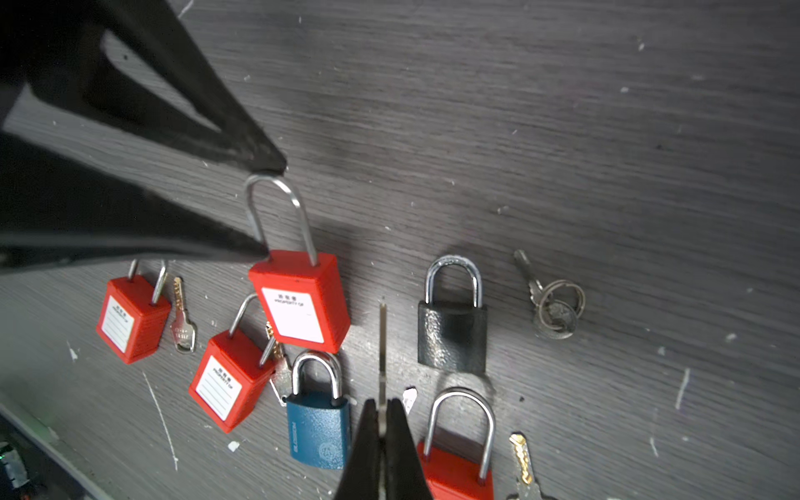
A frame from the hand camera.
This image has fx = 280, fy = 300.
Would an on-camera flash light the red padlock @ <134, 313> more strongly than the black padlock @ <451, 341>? No.
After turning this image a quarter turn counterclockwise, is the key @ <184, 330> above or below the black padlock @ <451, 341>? Below.
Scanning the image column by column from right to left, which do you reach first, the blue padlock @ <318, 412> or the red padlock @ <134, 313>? The blue padlock.
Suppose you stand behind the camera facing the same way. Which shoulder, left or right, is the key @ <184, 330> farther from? Right.
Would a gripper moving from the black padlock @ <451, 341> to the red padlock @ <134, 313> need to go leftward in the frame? Yes.
